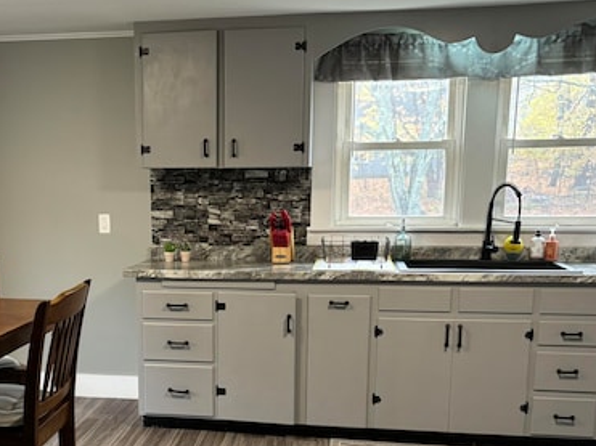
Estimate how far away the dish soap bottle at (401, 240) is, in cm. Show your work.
Endpoints: (403, 218), (400, 261)
True size ≈ 23.7 cm
Size in the image = √((403 - 400)² + (261 - 218)²) = 43 px
Focal length ≈ 730 px
Distance from the camera = focal length · true size / size in the image = 730 · 23.7 / 43 = 402.3 cm
